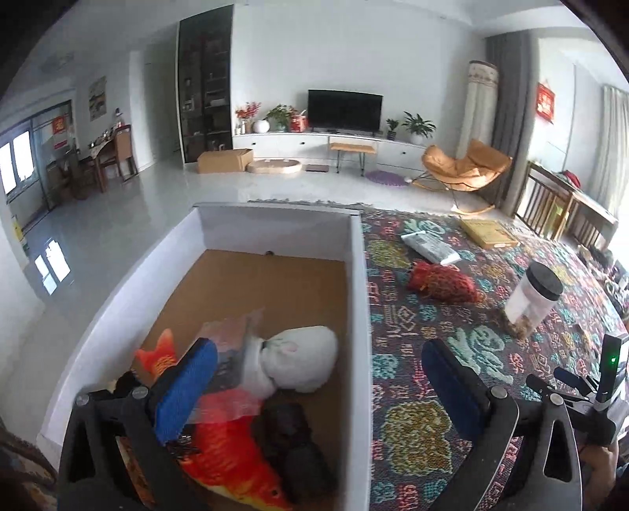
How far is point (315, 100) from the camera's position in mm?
2306

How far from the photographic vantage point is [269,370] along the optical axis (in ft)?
0.714

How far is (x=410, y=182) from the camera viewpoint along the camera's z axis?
2.204 metres

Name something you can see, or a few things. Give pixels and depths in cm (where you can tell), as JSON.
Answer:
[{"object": "wrapped white pack", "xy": [431, 248], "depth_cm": 47.4}, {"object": "red soft pouch", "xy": [442, 282], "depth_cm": 37.3}, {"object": "white box", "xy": [355, 299], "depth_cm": 24.8}, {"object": "bagged phone case", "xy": [232, 346]}, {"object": "white plush", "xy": [302, 363], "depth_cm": 22.4}, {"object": "orange-red fish plush", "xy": [232, 464], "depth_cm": 15.1}]

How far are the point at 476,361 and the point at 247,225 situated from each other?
1.478ft

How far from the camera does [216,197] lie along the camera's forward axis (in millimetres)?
2010

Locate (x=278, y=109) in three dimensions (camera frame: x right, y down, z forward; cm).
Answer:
(-46.5, -191.1, 239.8)

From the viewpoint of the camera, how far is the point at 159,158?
319.2cm

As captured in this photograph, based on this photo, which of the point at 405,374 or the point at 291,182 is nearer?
the point at 405,374

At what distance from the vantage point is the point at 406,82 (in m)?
2.050

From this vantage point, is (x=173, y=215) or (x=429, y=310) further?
(x=173, y=215)

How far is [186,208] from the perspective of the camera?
185.8 cm

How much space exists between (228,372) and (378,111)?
2.966m

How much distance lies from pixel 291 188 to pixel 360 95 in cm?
143.3

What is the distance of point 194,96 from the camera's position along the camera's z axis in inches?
87.23

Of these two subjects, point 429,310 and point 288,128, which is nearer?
point 429,310

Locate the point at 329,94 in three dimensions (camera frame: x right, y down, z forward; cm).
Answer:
(13.1, -201.3, 224.6)

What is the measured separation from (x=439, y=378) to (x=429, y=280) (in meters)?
0.327
